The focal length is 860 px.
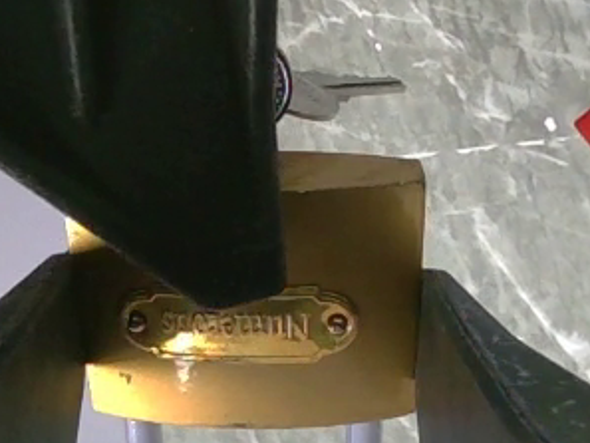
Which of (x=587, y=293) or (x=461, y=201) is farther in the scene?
(x=461, y=201)

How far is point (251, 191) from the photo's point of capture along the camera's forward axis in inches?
4.55

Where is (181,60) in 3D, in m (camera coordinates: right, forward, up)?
(-0.014, 0.106, 0.020)

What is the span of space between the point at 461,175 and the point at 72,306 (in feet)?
1.321

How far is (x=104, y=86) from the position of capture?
10.5cm

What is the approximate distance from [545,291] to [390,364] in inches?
13.97

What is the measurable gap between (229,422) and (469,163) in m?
0.371

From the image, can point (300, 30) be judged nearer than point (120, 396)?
No

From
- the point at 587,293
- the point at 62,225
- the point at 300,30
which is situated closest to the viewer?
the point at 587,293

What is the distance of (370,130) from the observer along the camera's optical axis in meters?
0.540

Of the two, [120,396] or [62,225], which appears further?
[62,225]

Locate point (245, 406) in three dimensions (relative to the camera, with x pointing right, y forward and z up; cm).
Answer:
(-0.8, 14.4, -3.1)

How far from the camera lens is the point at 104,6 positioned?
101mm

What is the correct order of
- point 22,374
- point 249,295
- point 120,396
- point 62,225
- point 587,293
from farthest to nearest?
1. point 62,225
2. point 587,293
3. point 120,396
4. point 249,295
5. point 22,374

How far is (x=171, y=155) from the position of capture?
0.362 ft

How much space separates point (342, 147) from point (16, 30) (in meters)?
0.466

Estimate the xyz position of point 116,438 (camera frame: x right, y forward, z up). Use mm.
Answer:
(-161, 783, -195)

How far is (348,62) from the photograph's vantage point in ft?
1.774

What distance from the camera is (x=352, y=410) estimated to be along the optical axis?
0.480 feet

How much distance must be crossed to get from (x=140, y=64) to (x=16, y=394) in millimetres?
41

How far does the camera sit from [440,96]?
0.498m

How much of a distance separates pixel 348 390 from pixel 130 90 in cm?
6.6

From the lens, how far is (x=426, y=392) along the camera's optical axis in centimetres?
12.9
